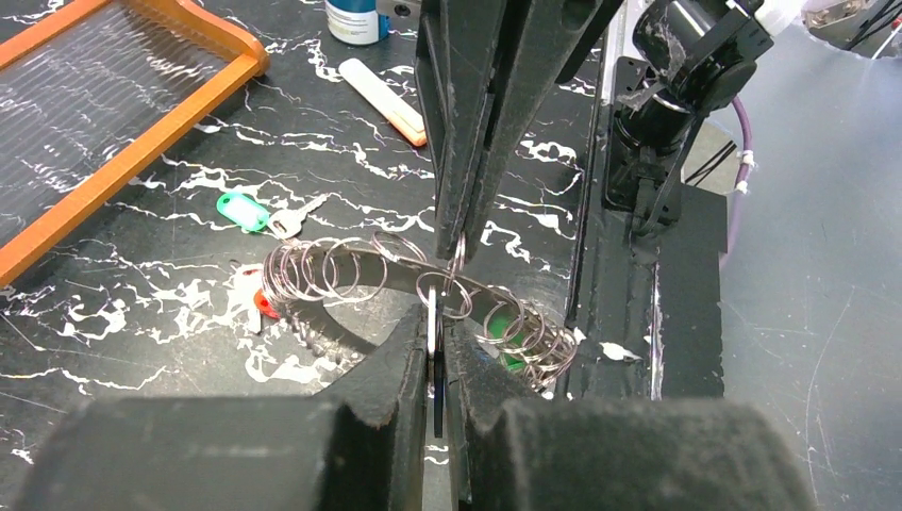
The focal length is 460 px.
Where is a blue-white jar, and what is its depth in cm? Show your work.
Location: (358, 26)
Edge pixels: (328, 22), (388, 22)
Size in pixels = 388 − 328 = 60 px
Real size ≈ 6.1 cm
Distance from the camera = focal length × real size ÷ size in pixels = 460 × 6.1 ÷ 60 = 46.8 cm
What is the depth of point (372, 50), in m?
0.470
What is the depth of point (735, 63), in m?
0.325
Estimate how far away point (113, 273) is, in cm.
33.8
